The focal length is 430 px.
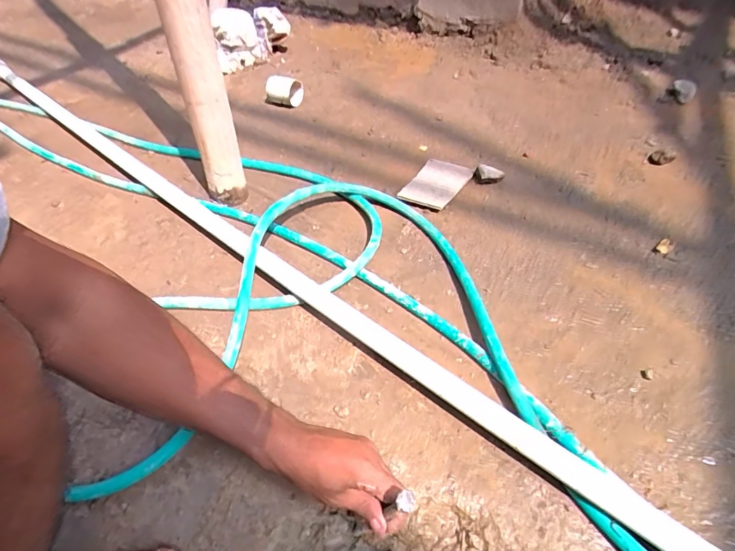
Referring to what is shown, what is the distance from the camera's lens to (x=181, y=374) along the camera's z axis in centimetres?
37.0

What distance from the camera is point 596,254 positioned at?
29.65 inches

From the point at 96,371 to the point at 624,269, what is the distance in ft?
2.498

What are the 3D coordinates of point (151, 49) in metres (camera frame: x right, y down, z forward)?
(-0.693, -0.726, 1.375)

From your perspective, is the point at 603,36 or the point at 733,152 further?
the point at 603,36

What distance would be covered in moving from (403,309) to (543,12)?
1.291 m

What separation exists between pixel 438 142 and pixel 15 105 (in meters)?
1.104

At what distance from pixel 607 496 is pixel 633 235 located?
0.498 metres

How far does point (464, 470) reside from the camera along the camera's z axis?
516 millimetres

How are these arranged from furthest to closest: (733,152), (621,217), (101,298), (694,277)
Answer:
(733,152) > (621,217) > (694,277) > (101,298)

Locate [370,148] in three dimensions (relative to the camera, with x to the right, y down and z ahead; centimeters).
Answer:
(0.7, -29.6, 99.8)

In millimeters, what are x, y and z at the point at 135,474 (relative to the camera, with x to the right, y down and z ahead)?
(-269, 231, 497)

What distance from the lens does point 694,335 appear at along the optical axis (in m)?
0.635

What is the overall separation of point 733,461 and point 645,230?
41.3 cm

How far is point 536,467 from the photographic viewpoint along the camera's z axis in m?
0.509

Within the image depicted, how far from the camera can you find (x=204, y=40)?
0.626m

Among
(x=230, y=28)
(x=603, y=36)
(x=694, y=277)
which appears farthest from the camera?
(x=603, y=36)

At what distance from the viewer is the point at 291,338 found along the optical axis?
25.46 inches

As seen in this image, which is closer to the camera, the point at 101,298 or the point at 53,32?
the point at 101,298

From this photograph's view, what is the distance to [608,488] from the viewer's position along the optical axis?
1.508ft

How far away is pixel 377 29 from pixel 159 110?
0.752m

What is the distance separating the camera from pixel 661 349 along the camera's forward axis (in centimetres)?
61.8

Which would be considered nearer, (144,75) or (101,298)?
(101,298)
